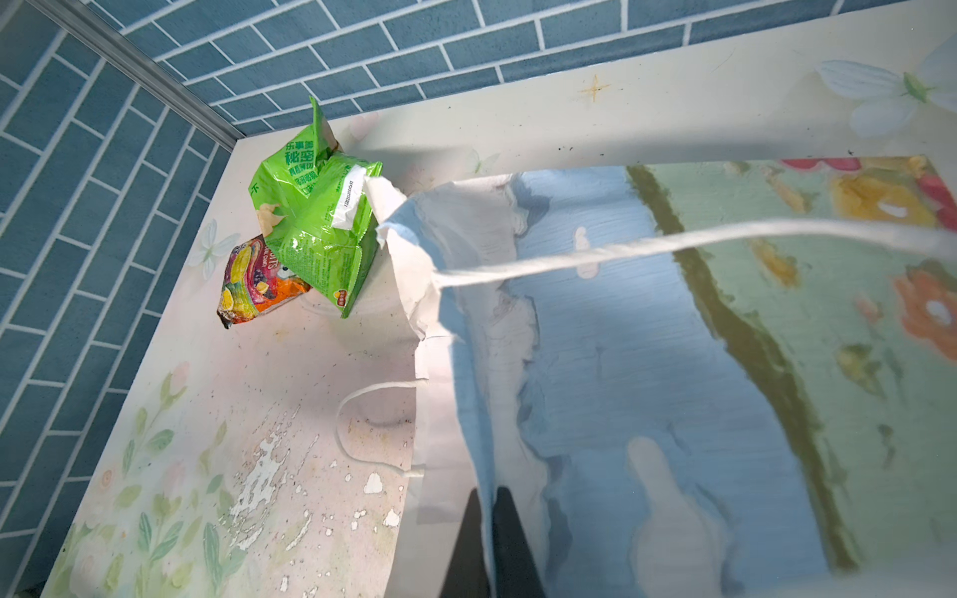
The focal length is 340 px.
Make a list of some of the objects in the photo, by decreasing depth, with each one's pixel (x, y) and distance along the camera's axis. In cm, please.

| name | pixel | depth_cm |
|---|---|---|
| red snack packet | [255, 282] | 41.6 |
| green snack bag | [315, 216] | 34.9 |

